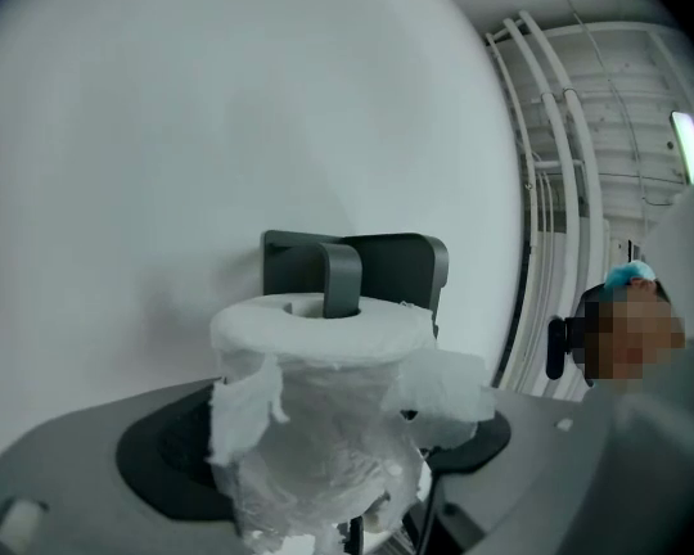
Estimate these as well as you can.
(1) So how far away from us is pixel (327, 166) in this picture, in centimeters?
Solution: It's about 18.8 centimeters away.
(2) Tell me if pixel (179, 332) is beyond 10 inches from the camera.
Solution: No.
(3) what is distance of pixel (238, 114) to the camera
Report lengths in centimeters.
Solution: I'd say 12.7 centimeters.
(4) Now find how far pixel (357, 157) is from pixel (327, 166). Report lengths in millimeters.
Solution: I'd say 48 millimeters.
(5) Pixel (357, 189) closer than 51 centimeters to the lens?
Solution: Yes.
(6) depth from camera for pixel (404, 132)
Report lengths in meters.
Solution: 0.257 meters, roughly.
